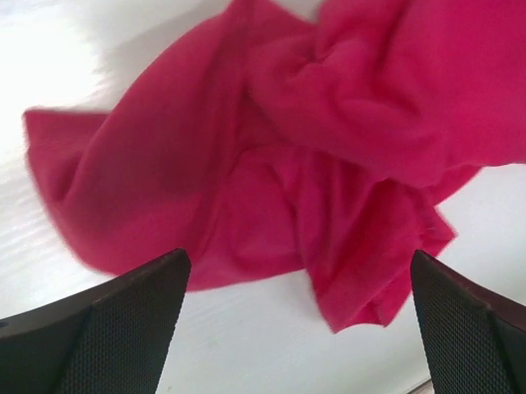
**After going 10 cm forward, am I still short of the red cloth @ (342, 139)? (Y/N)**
N

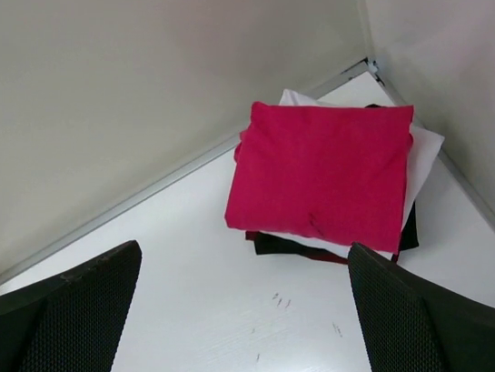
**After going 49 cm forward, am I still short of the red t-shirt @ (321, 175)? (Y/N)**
N

